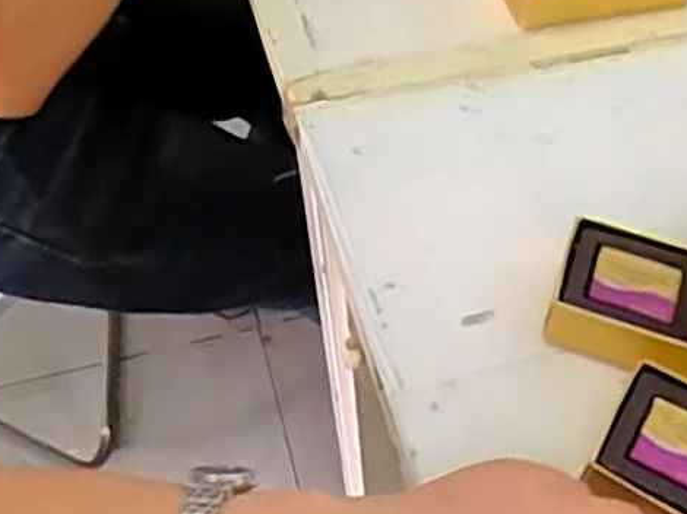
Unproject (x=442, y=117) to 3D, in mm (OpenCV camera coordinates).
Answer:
(56, -79, 525)

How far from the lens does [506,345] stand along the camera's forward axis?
1.408 ft

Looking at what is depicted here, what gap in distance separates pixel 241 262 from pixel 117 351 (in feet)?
1.884

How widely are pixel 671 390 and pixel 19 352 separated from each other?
44.20 inches

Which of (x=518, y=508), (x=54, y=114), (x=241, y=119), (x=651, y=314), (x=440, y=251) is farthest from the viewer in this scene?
(x=241, y=119)

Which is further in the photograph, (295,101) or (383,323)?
(295,101)

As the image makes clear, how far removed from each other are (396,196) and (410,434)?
136 millimetres

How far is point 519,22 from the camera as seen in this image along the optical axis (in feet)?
1.841

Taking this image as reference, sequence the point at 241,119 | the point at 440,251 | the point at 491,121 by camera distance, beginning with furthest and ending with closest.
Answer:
the point at 241,119 > the point at 491,121 > the point at 440,251

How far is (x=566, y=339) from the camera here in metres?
0.410

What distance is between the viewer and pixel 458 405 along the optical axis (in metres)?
0.412

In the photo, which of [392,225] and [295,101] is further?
[295,101]

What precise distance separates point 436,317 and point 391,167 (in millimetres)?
99

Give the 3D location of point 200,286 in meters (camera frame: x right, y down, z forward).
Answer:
(-0.128, 0.027, 0.856)

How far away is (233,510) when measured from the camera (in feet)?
1.132

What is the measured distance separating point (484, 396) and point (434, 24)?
26.2 centimetres

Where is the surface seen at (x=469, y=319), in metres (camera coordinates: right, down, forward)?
(0.060, 0.029, 0.437)

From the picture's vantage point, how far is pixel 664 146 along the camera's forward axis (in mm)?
500

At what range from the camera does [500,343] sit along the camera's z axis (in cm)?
43.0

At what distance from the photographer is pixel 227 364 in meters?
1.362

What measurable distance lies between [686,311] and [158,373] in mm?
1056

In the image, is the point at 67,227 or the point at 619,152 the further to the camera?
the point at 67,227

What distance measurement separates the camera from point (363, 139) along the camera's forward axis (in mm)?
514
